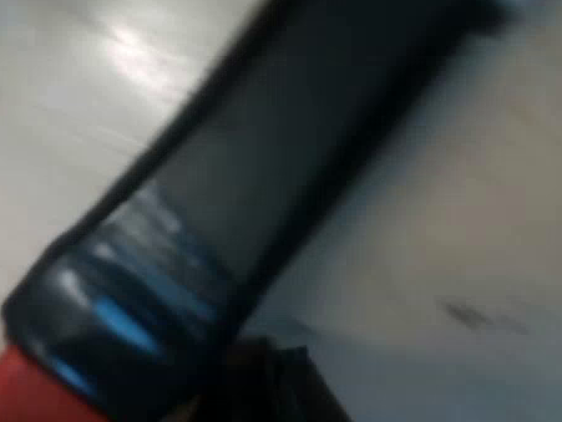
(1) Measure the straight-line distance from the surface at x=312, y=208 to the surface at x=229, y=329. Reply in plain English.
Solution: The Euclidean distance from the surface at x=312, y=208 to the surface at x=229, y=329 measures 1.9 cm.
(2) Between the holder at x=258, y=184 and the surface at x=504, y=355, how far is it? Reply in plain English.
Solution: Taking depth into account, the surface at x=504, y=355 and the holder at x=258, y=184 are 4.6 cm apart.
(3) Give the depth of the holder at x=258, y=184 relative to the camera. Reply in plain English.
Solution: The range from the camera to the holder at x=258, y=184 is 9.2 cm.
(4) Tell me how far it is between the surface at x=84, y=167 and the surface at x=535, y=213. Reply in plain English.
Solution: The 3D distance between the surface at x=84, y=167 and the surface at x=535, y=213 comes to 6.5 cm.
